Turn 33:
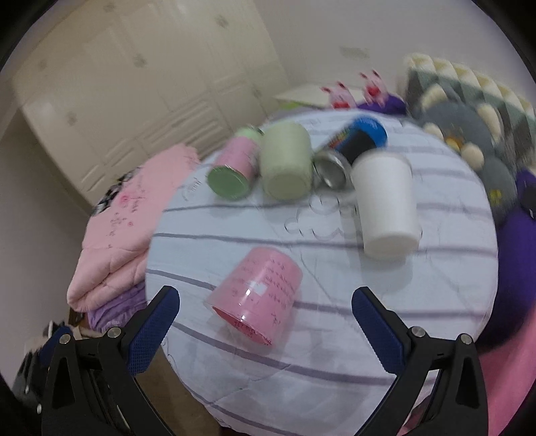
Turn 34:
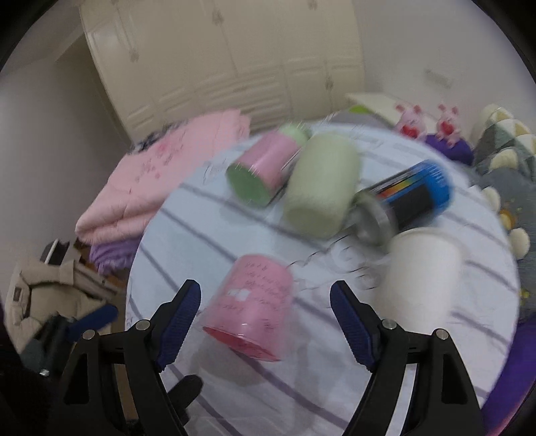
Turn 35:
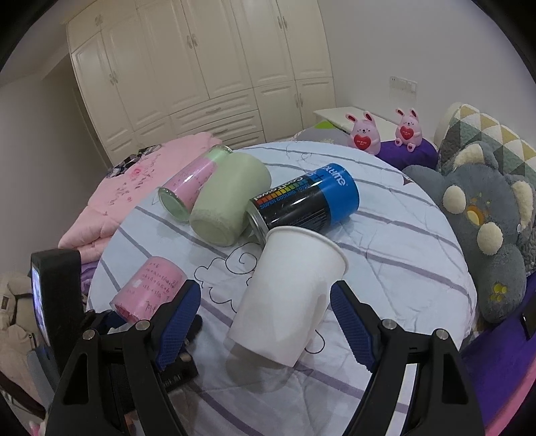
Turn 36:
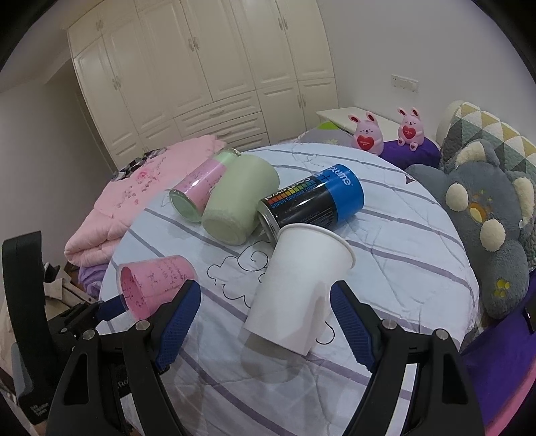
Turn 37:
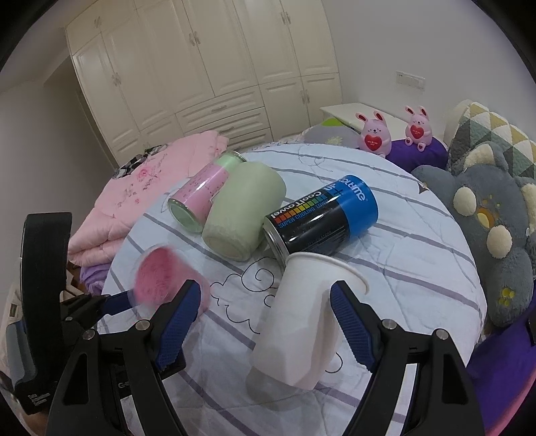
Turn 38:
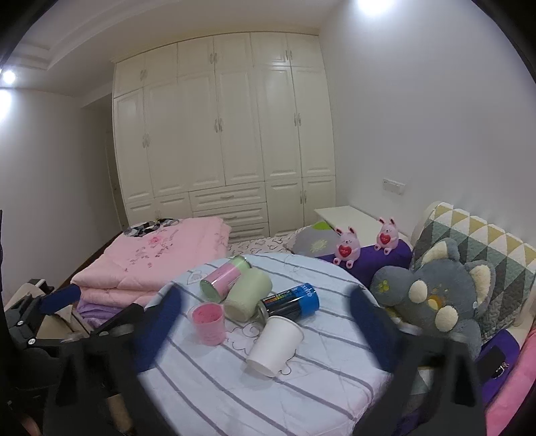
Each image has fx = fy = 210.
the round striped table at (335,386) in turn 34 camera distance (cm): 11.8
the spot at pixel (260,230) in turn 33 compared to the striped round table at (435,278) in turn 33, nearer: striped round table at (435,278) in turn 33
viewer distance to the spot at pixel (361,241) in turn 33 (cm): 19.6
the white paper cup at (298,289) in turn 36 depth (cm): 13.4
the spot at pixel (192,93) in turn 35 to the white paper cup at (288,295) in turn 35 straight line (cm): 193.5
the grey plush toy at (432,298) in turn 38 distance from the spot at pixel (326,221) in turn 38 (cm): 113.5
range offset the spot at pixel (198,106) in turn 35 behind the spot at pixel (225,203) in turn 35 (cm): 133.1
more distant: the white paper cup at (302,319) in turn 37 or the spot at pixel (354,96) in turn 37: spot at pixel (354,96) in turn 37
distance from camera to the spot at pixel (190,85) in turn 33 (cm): 141.2
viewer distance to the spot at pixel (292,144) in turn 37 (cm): 42.8
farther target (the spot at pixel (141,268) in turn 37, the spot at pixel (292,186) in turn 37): spot at pixel (292,186) in turn 37
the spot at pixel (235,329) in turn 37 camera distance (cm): 18.0
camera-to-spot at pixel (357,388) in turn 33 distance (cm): 11.2
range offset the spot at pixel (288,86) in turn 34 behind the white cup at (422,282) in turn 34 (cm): 140.9
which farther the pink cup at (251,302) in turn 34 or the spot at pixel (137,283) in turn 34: spot at pixel (137,283) in turn 34
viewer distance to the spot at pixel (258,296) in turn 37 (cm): 20.2
